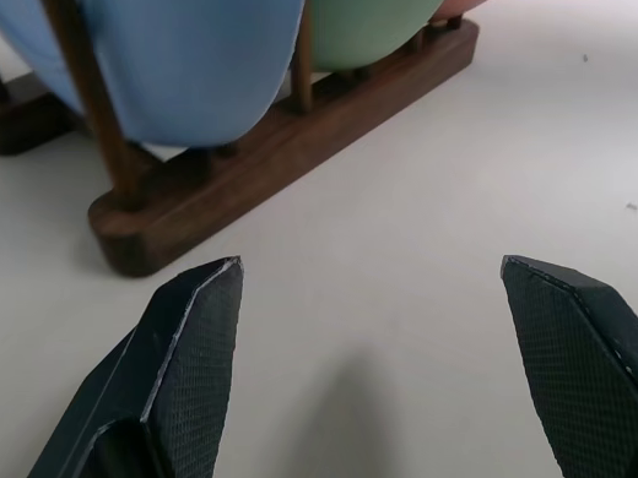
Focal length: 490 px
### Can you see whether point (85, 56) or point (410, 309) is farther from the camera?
point (410, 309)

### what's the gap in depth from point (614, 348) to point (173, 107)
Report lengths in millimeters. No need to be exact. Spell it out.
seventy millimetres

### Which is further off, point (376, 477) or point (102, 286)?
point (102, 286)

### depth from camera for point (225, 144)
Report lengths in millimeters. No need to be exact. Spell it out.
one hundred seventy-eight millimetres

